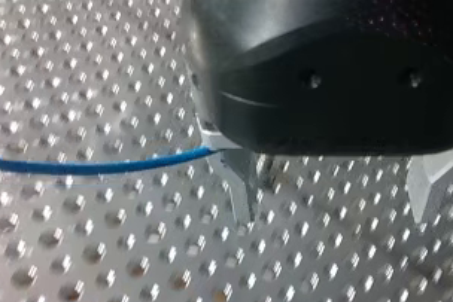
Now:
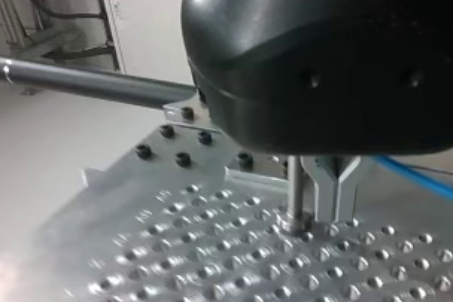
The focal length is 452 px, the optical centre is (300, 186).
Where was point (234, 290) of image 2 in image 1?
out of view
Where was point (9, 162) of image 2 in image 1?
out of view
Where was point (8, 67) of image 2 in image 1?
out of view
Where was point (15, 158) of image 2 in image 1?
out of view
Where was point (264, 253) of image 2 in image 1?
out of view
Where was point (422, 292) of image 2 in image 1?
out of view
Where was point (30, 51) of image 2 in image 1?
out of view
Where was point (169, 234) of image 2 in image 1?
out of view
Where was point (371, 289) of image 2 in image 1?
out of view
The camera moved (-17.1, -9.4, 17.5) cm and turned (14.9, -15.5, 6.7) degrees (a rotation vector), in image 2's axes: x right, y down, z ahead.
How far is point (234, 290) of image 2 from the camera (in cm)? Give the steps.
Same point in image 1: out of view, so can't triangulate
Depth by eye ≈ 21.3 cm
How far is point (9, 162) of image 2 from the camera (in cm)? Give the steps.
Same point in image 1: out of view, so can't triangulate
Depth by eye ≈ 152.3 cm
